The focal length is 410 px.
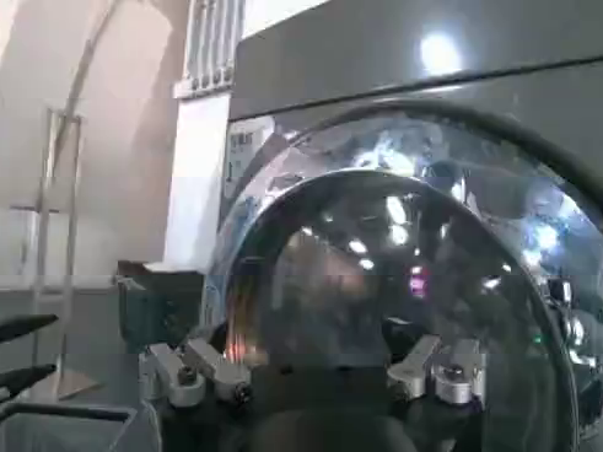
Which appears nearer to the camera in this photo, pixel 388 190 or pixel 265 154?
pixel 388 190

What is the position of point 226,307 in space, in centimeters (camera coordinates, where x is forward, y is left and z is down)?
(57.9, 10.8, 11.7)

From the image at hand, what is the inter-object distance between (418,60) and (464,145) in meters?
0.128

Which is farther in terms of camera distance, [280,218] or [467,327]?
[280,218]

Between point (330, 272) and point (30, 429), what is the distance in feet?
2.767

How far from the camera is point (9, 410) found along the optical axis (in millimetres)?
881

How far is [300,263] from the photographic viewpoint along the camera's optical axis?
1.844 ft

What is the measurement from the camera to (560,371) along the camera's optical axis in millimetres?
323

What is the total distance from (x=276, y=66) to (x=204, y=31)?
5.757ft

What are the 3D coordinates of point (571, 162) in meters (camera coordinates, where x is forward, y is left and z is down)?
(0.346, -0.227, -0.053)

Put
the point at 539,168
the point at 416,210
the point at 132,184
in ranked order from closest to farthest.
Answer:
the point at 539,168 → the point at 416,210 → the point at 132,184

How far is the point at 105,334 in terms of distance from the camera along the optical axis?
2238mm

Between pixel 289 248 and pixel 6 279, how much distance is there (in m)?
3.103

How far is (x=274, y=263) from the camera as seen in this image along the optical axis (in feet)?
1.900

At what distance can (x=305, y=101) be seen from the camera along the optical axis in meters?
0.552

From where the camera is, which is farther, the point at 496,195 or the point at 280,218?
the point at 280,218

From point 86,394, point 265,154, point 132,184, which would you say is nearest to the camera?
point 265,154

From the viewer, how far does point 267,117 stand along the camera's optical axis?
60.1cm

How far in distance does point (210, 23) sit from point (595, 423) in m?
2.229

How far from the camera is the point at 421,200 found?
1.374 feet

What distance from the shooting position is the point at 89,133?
1.571 m

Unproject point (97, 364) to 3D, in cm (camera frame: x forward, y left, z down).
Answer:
(178.0, 91.7, 62.1)

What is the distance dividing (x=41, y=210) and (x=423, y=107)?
4.916 ft
